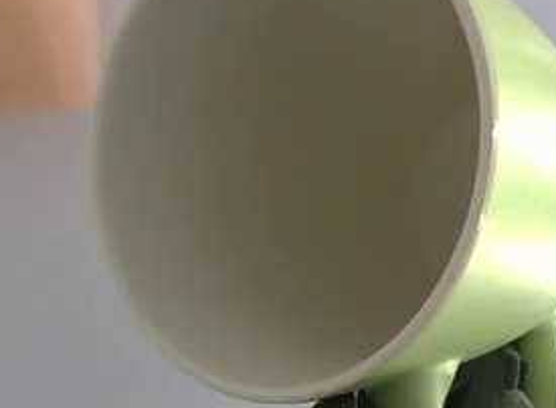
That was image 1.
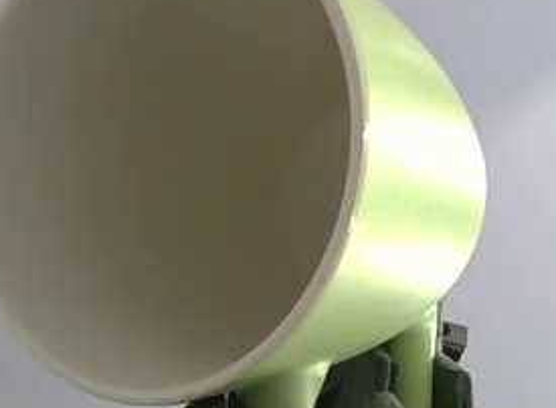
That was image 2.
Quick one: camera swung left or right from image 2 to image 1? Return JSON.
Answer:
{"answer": "left"}
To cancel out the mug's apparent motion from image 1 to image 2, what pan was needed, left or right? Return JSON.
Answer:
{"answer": "left"}
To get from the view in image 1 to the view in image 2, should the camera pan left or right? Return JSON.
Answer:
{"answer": "right"}
